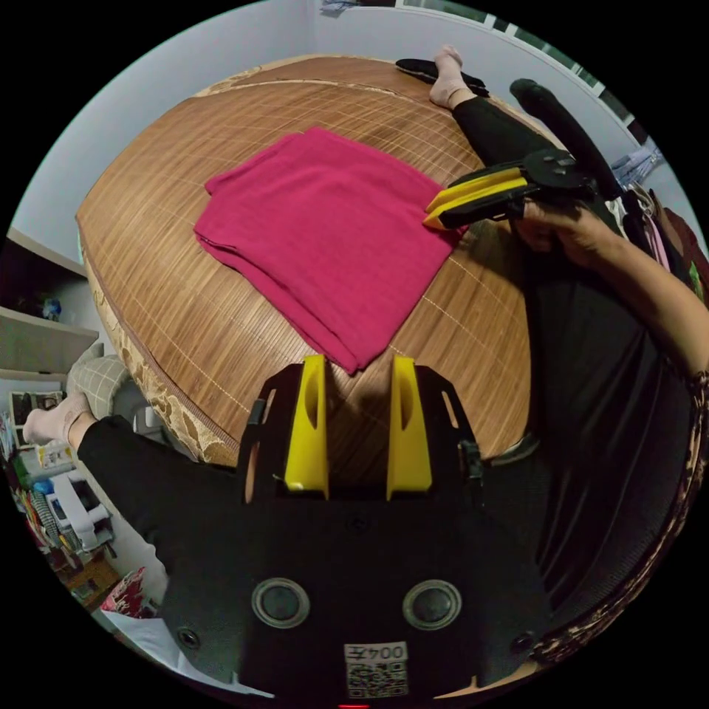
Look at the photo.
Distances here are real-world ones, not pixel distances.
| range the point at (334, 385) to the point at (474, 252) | 28 cm |
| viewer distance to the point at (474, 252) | 26 cm |
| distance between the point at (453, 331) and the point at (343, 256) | 17 cm |
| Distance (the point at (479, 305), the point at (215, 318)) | 36 cm |
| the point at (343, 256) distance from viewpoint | 24 cm |
